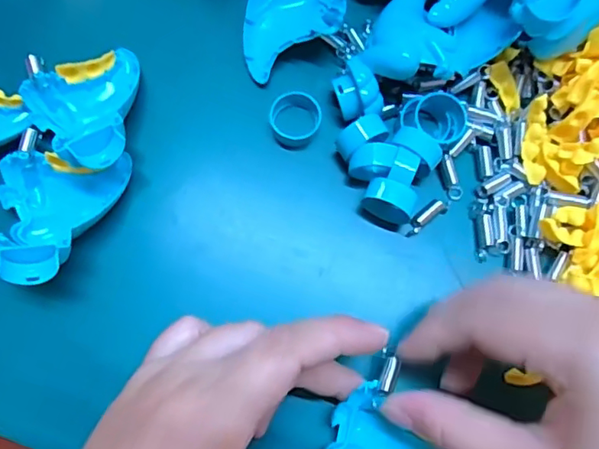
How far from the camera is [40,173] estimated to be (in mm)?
261

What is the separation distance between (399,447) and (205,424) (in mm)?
99

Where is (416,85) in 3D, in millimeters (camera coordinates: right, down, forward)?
(59, -71, 279)

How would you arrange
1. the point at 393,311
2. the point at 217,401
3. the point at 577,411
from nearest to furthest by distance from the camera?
the point at 577,411 → the point at 217,401 → the point at 393,311

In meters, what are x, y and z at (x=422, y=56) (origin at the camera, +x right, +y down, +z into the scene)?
(0.058, -0.078, 0.257)

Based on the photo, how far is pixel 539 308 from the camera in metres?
0.183

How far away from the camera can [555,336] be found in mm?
175

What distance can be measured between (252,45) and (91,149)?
102mm

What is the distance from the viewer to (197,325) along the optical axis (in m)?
0.239

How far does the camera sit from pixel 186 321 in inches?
9.43

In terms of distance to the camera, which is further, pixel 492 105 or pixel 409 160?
pixel 492 105

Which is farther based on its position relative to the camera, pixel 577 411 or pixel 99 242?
pixel 99 242

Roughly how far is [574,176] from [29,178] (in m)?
0.262

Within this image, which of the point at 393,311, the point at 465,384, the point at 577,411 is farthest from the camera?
the point at 393,311

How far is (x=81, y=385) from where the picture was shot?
0.258m

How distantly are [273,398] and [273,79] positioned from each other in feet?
0.550

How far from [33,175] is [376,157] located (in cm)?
16.5

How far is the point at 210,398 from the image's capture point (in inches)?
7.66

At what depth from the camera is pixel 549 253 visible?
27.1cm

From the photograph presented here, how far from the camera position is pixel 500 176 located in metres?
0.271

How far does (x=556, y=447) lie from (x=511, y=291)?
51 mm

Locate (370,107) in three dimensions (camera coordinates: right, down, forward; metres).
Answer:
(0.034, -0.057, 0.266)

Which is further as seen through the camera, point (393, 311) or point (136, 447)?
point (393, 311)
